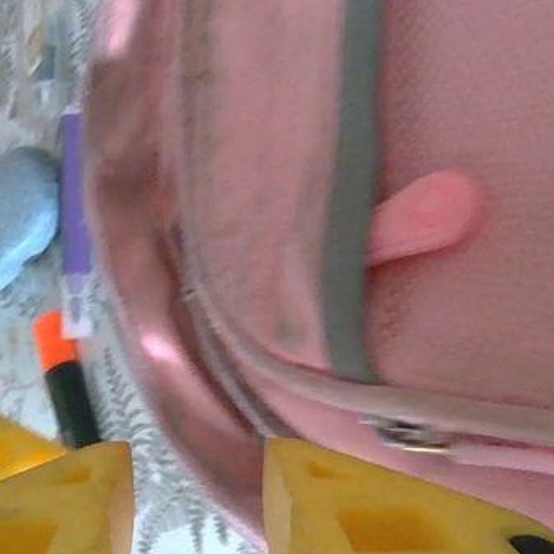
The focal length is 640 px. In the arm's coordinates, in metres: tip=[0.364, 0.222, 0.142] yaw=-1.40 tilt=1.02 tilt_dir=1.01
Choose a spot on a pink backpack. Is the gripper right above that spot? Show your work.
Pink backpack: at (398, 108)
Spot straight below the gripper: (376, 436)
Gap right in the picture ≈ 0.008 m
Gap up in the picture ≈ 0.065 m
Picture right, in the arm's axes = (cos(yaw), sin(yaw)) = (cos(-1.40), sin(-1.40)) = (0.170, -0.985)
Picture up, in the arm's axes = (-sin(yaw), cos(yaw)) = (0.985, 0.170)
Move = gap right · picture right + gap up · picture up = 0.008 · (0.170, -0.985) + 0.065 · (0.985, 0.170) = (0.065, 0.003) m
New position = tip + move = (0.364, 0.222) + (0.065, 0.003) = (0.429, 0.225) m
Length of the move = √(0.065² + 0.003²) = 0.065 m
Lined up (within 0.02 m)? 0.065 ≥ 0.02, so no
